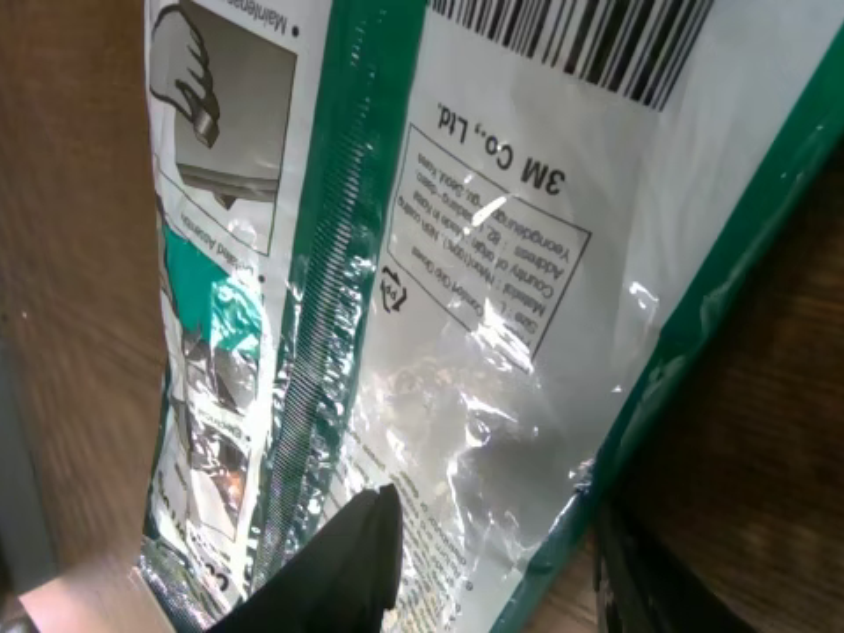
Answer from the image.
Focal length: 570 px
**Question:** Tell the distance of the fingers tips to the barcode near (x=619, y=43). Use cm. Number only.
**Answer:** 7.4

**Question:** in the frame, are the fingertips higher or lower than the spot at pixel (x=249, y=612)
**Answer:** higher

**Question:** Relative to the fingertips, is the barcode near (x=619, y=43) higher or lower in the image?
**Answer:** higher

